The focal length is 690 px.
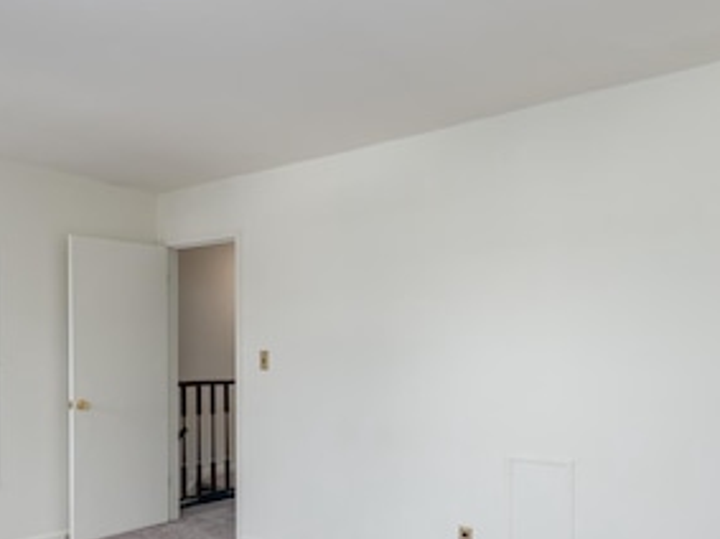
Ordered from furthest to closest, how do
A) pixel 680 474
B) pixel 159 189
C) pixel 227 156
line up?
pixel 159 189, pixel 227 156, pixel 680 474

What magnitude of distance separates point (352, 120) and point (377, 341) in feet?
3.89

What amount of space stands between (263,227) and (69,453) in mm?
1941

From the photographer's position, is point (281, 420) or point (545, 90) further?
point (281, 420)

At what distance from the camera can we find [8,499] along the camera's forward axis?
13.1 feet

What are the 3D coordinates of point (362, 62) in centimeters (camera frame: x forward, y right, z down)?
(288, 0, -81)

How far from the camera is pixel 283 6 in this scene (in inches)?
95.9

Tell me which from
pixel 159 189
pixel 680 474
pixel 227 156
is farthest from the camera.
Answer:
pixel 159 189

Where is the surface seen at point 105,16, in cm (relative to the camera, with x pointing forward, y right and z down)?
(248, -90, -87)

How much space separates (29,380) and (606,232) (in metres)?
3.48

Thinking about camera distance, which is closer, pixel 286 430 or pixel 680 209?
pixel 680 209

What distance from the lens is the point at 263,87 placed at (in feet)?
10.2

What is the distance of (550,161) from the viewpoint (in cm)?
332

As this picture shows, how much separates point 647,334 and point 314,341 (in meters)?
1.89

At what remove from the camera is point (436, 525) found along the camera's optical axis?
3.47 meters

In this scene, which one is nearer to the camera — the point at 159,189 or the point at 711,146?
the point at 711,146

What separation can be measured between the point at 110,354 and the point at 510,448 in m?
2.76

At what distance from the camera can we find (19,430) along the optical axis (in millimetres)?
4107

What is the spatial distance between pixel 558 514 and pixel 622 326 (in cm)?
90

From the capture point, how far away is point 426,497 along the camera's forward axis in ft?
11.6

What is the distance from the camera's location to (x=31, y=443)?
13.7 feet

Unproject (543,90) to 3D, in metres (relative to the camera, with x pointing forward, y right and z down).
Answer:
(3.21, 0.80, -0.77)

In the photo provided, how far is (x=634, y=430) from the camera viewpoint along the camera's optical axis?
2.93m
